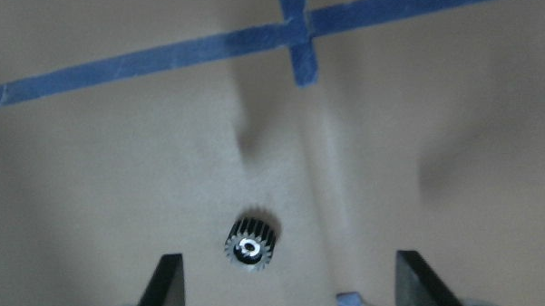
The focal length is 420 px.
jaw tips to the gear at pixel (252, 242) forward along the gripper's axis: 0.027 meters
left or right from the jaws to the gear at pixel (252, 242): Left
